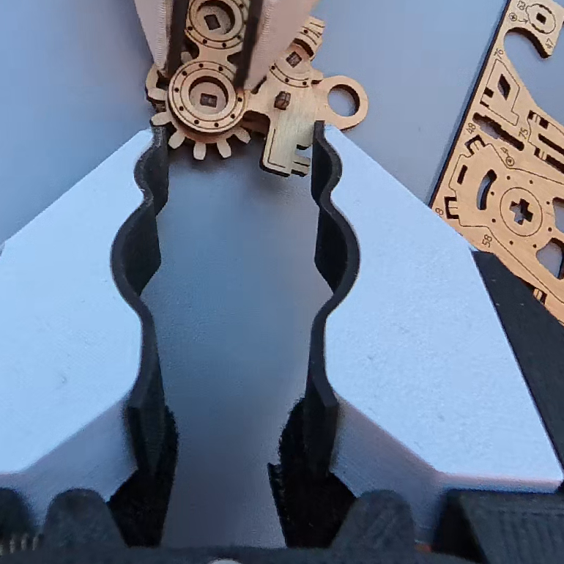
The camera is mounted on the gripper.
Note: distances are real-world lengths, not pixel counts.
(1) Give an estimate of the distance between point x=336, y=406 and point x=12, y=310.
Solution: 4.7 centimeters
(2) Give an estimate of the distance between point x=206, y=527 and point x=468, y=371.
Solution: 9.0 centimeters
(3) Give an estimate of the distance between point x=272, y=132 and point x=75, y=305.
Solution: 8.0 centimeters
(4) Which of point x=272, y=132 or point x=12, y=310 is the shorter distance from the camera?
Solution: point x=12, y=310
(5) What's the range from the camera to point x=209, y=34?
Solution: 14.2 centimeters
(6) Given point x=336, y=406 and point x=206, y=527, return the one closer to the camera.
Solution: point x=336, y=406
